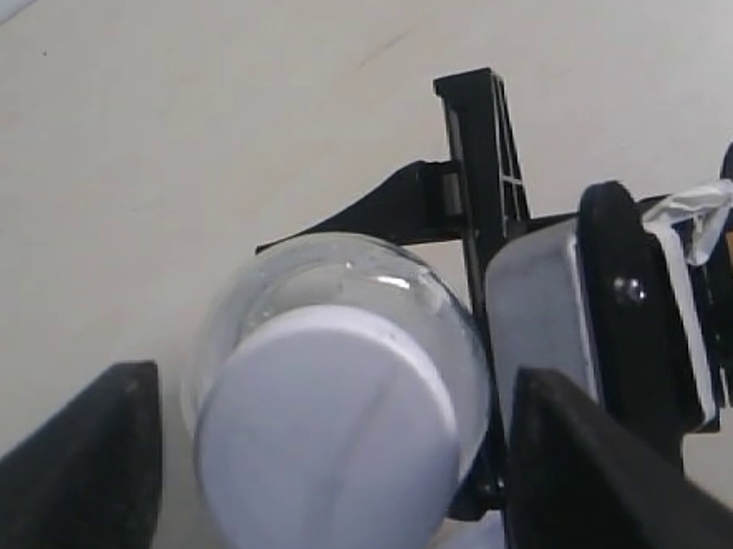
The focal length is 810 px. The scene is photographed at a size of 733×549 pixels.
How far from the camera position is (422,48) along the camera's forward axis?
1.252 ft

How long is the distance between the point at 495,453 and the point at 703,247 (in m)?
0.072

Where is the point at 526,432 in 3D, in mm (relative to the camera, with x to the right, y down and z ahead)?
(21, 21, 111)

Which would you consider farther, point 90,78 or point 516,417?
point 90,78

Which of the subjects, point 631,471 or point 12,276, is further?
point 12,276

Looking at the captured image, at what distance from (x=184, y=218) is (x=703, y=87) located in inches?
9.67

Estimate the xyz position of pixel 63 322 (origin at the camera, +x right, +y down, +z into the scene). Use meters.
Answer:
(-0.128, 0.020, 0.344)

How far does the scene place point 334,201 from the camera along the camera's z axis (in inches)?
14.22

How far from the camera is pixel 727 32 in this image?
15.29 inches

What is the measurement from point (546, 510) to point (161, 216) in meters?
0.282

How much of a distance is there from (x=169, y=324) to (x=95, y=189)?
71mm

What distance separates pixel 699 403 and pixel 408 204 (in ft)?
0.322

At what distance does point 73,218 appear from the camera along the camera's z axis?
356mm

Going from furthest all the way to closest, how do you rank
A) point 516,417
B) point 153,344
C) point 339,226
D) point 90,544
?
point 153,344 > point 339,226 > point 516,417 > point 90,544

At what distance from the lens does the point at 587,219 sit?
0.166 meters

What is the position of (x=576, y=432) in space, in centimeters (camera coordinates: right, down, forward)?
(2.4, 1.8, 9.8)

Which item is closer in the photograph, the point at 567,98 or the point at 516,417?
the point at 516,417

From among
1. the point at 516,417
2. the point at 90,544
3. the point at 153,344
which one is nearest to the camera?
the point at 90,544

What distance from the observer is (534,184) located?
1.202 feet

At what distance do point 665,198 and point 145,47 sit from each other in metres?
0.265

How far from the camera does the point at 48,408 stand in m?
0.335

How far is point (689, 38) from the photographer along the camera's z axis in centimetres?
38.7

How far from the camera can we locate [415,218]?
0.246 meters
